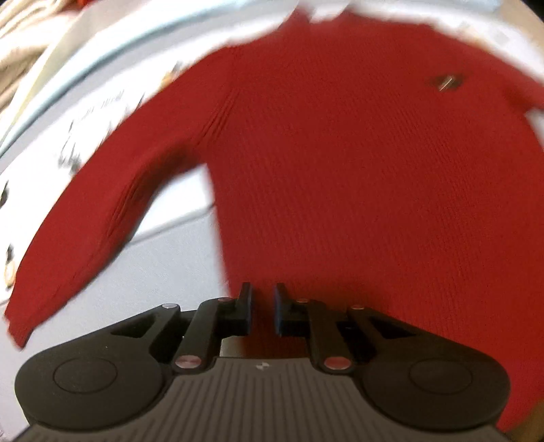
Find the red sweater. Give the pixel, then the depth in inches. (Use "missing" if it's out of view.)
Answer:
(340, 170), 7.4 in
Can you tell how far the spot at (191, 167) is from the camera?
Answer:
Approx. 9.2 in.
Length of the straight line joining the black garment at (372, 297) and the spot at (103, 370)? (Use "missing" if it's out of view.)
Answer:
missing
